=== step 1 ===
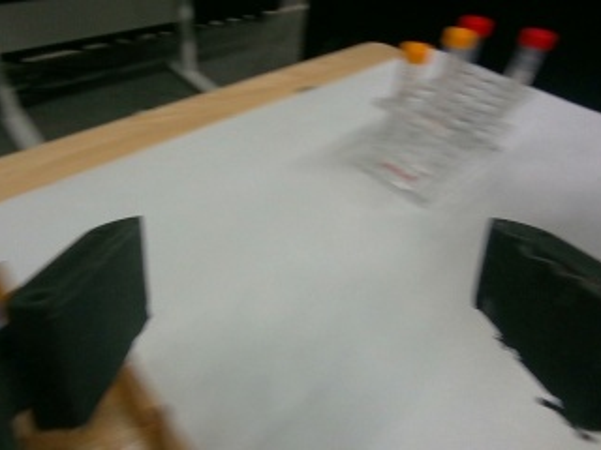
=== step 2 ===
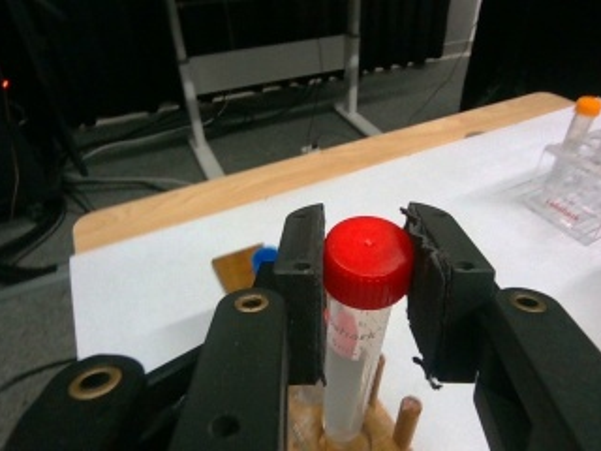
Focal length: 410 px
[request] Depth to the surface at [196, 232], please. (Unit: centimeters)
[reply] 41.9 cm, roughly.
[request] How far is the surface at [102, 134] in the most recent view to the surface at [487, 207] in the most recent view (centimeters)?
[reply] Around 195.3 cm.
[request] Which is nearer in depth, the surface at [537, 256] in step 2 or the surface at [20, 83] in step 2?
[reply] The surface at [537, 256] in step 2 is closer.
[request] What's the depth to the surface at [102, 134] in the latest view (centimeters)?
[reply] It's roughly 197.1 cm from the lens.
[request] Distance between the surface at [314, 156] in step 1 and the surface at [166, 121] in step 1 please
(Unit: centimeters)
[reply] Somewhere around 18.9 cm.
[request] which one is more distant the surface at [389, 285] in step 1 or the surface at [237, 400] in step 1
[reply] The surface at [389, 285] in step 1 is the more distant one.
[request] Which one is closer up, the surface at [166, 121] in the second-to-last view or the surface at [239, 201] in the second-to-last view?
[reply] The surface at [239, 201] in the second-to-last view is nearer.
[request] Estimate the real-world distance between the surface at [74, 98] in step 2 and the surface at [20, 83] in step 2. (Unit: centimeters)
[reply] That's roughly 70.1 cm.
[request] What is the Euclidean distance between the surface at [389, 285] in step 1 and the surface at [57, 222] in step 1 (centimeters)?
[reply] Somewhere around 26.4 cm.
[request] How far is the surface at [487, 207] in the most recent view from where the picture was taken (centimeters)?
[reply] Its depth is about 43.1 cm.
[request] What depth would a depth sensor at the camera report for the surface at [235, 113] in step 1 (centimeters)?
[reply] Roughly 50.1 cm.
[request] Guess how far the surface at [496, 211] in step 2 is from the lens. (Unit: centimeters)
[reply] Estimated at 42.6 cm.
